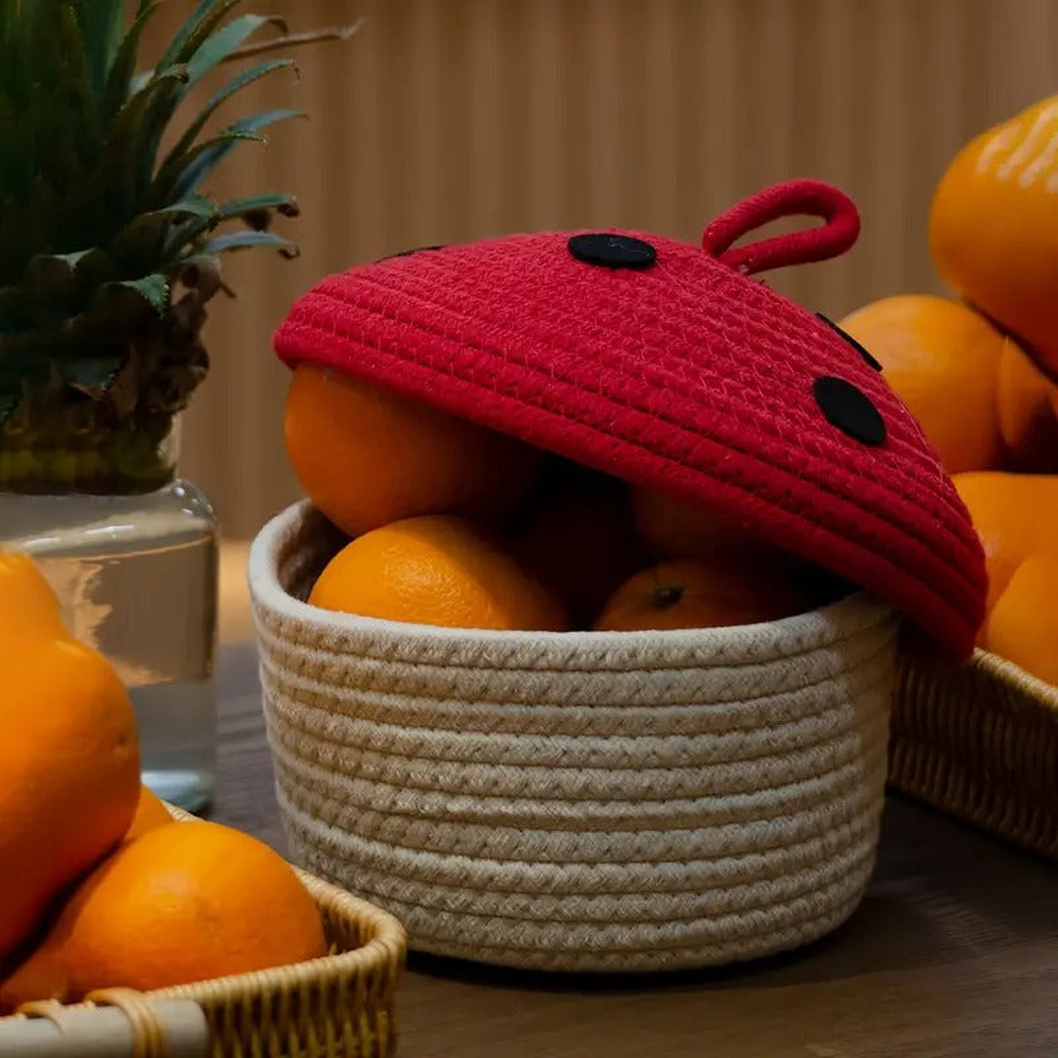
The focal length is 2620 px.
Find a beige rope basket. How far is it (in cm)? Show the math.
Position in the image: (578, 773)
Endpoints: (271, 730), (880, 815)
Size in the image = sqrt((880 - 271)^2 + (815 - 730)^2) = 615 px
Real size ≈ 16.7 cm
Depth = focal length * real size / size in the image = 2620 * 16.7 / 615 = 71.1 cm
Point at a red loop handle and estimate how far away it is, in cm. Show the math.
Position in the image: (792, 241)
Endpoints: (702, 244), (857, 212)
Size in the image = sqrt((857 - 702)^2 + (244 - 212)^2) = 158 px
Real size ≈ 5.0 cm
Depth = focal length * real size / size in the image = 2620 * 5.0 / 158 = 82.9 cm
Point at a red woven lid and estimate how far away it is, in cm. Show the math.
Position in the image: (672, 382)
Endpoints: (333, 277), (968, 520)
Size in the image = sqrt((968 - 333)^2 + (520 - 277)^2) = 680 px
Real size ≈ 18.7 cm
Depth = focal length * real size / size in the image = 2620 * 18.7 / 680 = 72.0 cm
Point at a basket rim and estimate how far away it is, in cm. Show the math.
Position in the image: (495, 636)
Endpoints: (251, 589), (892, 615)
Size in the image = sqrt((892 - 251)^2 + (615 - 589)^2) = 642 px
Real size ≈ 17.6 cm
Depth = focal length * real size / size in the image = 2620 * 17.6 / 642 = 71.8 cm
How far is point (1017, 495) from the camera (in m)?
0.854
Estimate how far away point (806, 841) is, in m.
0.728
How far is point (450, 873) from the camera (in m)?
0.714
